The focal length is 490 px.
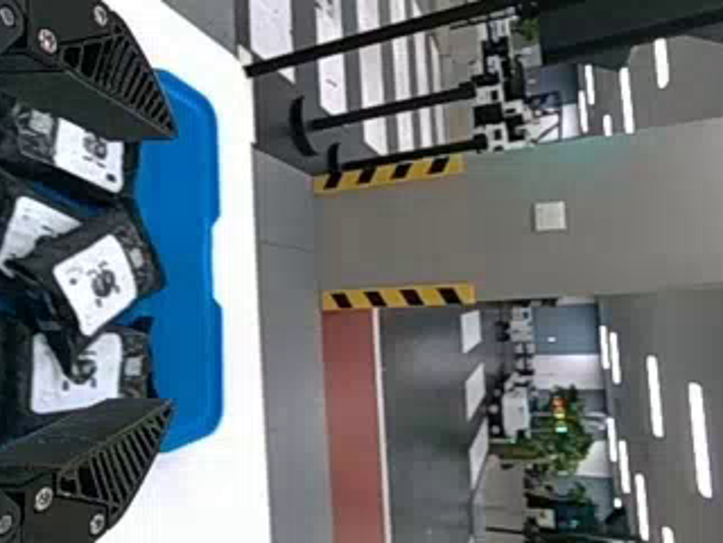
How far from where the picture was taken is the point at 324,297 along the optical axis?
2.605 metres

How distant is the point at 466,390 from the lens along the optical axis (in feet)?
22.844

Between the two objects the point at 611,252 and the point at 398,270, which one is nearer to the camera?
the point at 611,252

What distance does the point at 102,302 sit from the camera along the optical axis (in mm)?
357

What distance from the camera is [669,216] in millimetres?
2052

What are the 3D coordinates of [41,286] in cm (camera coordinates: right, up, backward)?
(-20.9, -1.0, -31.3)

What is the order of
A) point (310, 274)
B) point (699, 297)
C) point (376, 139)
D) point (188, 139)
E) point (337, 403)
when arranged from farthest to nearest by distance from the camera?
point (699, 297), point (376, 139), point (337, 403), point (310, 274), point (188, 139)

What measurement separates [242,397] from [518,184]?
6.431 feet

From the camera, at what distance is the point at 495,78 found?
31.597ft

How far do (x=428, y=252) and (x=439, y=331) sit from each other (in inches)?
128.29

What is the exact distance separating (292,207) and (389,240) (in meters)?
0.514

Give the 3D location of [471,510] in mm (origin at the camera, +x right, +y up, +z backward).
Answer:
(1451, -3168, -6501)

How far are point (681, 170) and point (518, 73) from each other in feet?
29.560

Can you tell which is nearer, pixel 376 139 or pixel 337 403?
pixel 337 403

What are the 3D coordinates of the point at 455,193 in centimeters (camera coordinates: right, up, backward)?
(45.3, 37.8, -237.8)

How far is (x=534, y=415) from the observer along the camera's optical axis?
960.3cm

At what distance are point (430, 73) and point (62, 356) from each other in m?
6.497

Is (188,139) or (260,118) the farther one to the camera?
(260,118)

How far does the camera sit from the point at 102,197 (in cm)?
40.8

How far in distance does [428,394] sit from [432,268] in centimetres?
270.5

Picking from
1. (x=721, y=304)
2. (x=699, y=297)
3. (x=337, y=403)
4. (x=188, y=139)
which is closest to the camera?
(x=188, y=139)

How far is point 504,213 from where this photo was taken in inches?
90.11

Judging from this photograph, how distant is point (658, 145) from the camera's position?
208.4 cm
